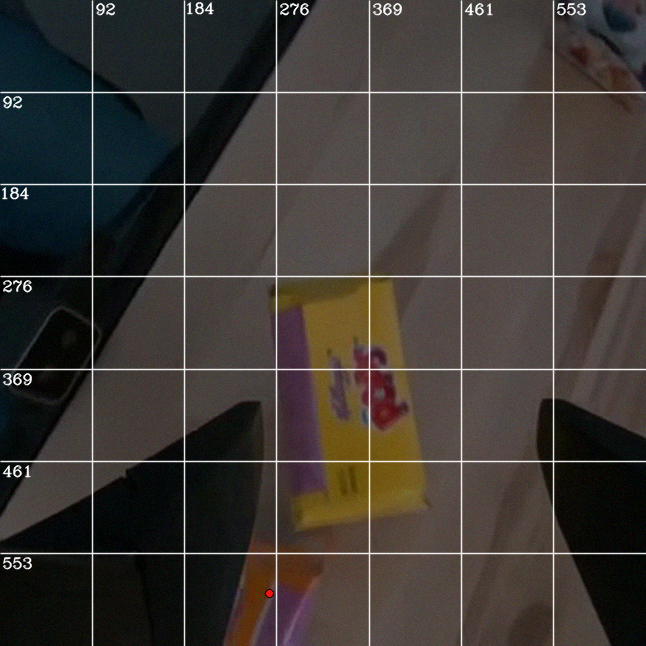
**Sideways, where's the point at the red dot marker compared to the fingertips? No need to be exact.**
3 centimetres to the left

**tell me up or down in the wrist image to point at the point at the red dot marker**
down

